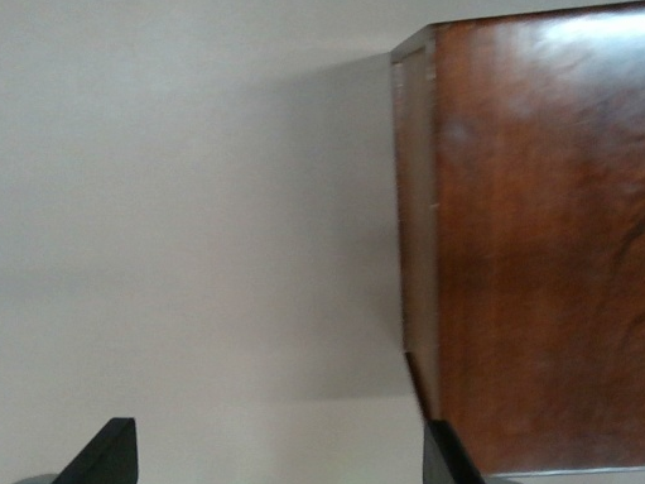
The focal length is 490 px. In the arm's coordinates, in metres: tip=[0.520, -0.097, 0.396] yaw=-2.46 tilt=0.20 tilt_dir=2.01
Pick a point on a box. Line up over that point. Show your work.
Box: at (559, 230)
Where the gripper would land: (318, 214)
Offset right in the picture ≈ 0.171 m
Offset up in the picture ≈ 0.030 m (measured in the arm's xy plane; from this camera angle, the point appears below the landing spot)
Picture right, in the arm's axes = (cos(yaw), sin(yaw)) = (cos(-2.46), sin(-2.46)) = (-0.777, -0.630)
Picture up, in the arm's axes = (-sin(yaw), cos(yaw)) = (0.630, -0.777)
Move = offset right × picture right + offset up × picture up = 0.171 × (-0.777, -0.630) + 0.030 × (0.630, -0.777) = (-0.114, -0.131) m
Target = tip + move = (0.520, -0.097) + (-0.114, -0.131) = (0.406, -0.228) m
Length of the move = √((-0.114)² + (-0.131)²) = 0.174 m
Lined up before moving (within 0.02 m)? 0.174 ≥ 0.02, so no
